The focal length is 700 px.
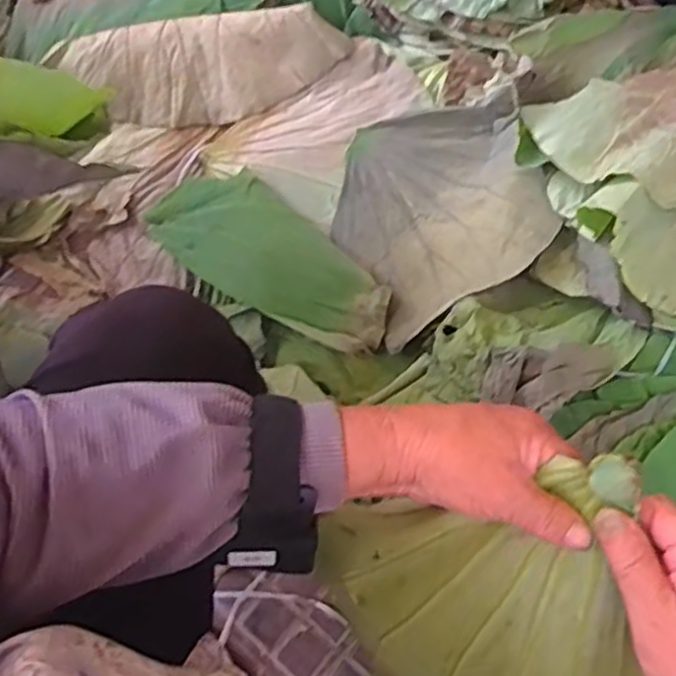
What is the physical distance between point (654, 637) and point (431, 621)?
131 mm

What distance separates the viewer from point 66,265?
912 mm

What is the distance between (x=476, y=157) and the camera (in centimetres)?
76.1

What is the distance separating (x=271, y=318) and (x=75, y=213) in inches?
12.24

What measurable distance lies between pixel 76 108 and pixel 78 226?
0.901ft

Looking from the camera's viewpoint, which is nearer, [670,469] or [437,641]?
[437,641]

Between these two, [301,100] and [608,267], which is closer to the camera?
[608,267]

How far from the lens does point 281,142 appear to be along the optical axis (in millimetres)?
815

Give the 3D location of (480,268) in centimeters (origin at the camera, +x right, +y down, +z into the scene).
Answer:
(14.6, -7.1, 69.8)

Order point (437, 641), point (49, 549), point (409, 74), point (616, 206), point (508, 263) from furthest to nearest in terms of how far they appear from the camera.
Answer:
point (409, 74) → point (508, 263) → point (616, 206) → point (437, 641) → point (49, 549)

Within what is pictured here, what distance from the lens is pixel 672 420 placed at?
1.994 feet

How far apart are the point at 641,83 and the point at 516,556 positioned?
501 millimetres

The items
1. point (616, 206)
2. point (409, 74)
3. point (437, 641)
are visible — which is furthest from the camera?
point (409, 74)

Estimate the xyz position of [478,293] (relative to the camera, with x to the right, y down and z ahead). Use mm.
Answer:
(138, -43, 670)

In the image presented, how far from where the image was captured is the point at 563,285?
671 millimetres

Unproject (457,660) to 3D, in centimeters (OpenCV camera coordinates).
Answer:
(6.7, 17.8, 39.3)

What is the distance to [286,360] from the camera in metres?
0.801

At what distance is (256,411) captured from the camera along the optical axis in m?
0.350

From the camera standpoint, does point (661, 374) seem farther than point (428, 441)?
Yes

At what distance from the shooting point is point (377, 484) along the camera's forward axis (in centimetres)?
35.0

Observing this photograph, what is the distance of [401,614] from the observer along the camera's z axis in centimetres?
40.9

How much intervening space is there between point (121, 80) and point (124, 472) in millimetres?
680

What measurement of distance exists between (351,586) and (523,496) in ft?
0.475
